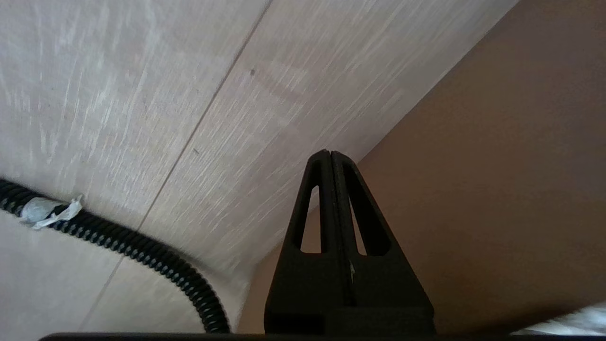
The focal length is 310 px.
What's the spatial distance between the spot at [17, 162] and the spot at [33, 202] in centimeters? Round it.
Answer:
4 cm
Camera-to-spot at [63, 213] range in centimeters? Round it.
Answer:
28 cm
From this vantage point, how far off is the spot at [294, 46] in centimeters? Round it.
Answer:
18 cm
